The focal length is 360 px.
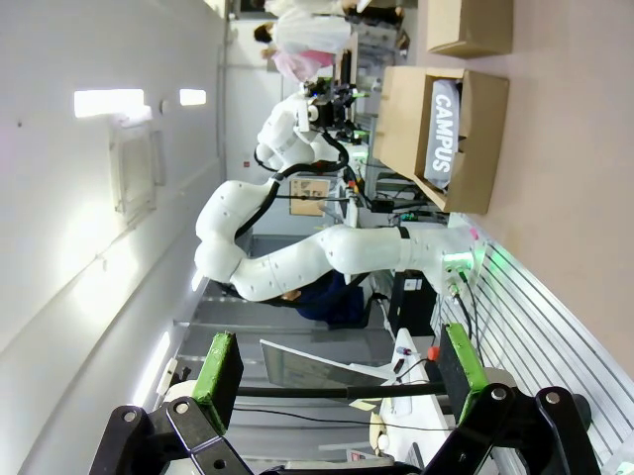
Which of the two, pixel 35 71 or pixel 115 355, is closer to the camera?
pixel 35 71

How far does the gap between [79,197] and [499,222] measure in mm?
2342

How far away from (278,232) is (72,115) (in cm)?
367.3

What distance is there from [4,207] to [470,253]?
1.999 m

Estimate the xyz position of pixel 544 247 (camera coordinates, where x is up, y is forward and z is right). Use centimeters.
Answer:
(-0.5, 42.5, 30.9)

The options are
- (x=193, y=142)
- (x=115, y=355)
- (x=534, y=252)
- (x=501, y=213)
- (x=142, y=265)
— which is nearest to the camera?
(x=534, y=252)

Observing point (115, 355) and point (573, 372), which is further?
point (115, 355)

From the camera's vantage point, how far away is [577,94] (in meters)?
0.333

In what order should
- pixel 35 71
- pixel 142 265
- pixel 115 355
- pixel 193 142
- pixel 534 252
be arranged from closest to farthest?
pixel 534 252 < pixel 35 71 < pixel 115 355 < pixel 142 265 < pixel 193 142

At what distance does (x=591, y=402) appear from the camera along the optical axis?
0.415 metres

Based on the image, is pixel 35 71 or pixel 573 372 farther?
pixel 35 71

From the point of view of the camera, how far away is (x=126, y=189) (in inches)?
102.00

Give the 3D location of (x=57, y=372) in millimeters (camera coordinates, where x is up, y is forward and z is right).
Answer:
(-756, 1648, -1523)

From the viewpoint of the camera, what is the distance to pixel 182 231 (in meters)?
3.778

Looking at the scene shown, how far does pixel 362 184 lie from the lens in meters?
2.345

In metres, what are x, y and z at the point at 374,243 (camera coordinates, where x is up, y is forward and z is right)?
(0.001, 0.863, 0.140)

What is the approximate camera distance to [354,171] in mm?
2346

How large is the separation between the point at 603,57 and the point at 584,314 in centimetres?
29.8

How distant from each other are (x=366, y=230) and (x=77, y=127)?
2.073m

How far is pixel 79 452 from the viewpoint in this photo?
5.533ft

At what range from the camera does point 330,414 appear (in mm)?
2688

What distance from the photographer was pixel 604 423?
14.69 inches

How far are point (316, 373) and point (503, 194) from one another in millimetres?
644
